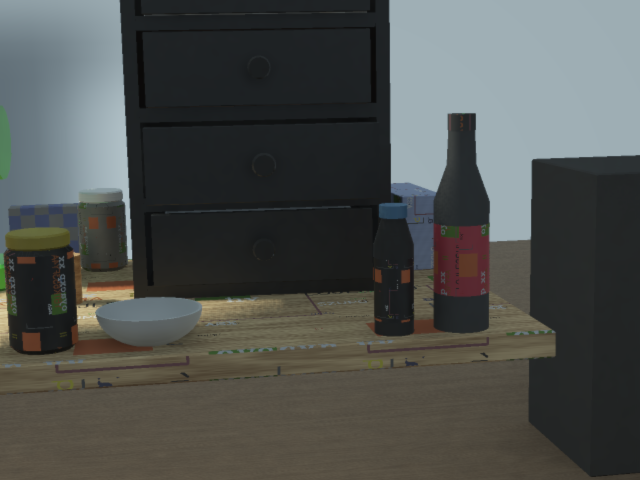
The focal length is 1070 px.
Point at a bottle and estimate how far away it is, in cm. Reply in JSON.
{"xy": [461, 235], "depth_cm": 111.7}
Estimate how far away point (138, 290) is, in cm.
132.6
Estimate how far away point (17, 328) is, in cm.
107.4
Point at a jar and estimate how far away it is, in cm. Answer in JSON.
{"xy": [102, 229], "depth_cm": 149.9}
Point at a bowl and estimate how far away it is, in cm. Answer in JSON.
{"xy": [149, 328], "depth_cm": 107.1}
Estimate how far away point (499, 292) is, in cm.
479.6
